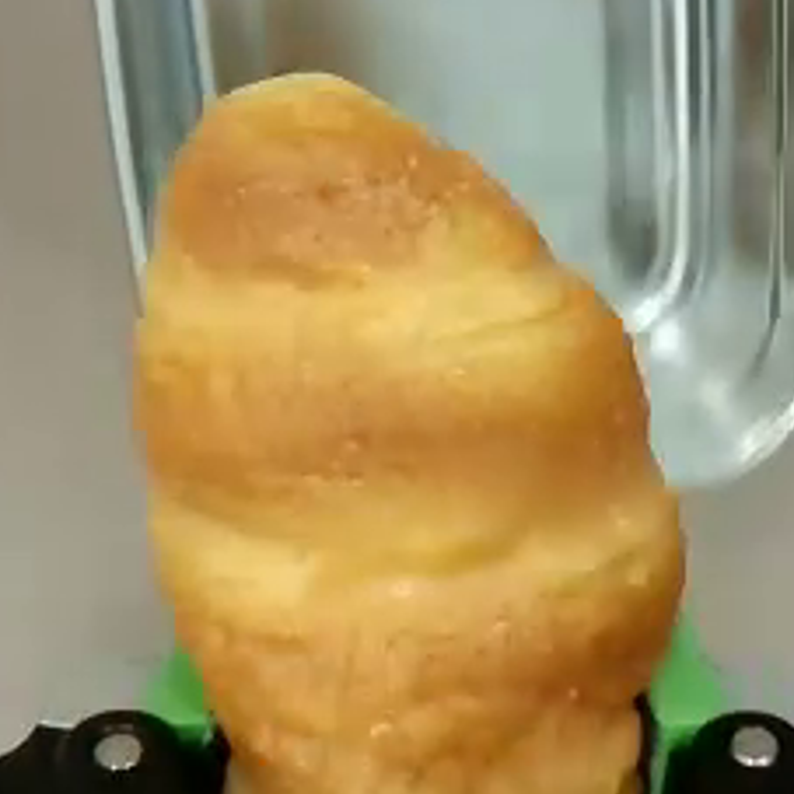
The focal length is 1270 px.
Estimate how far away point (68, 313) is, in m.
0.270
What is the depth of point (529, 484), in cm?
10.0
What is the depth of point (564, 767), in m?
0.102
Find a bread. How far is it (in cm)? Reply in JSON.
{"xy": [414, 505], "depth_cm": 9.8}
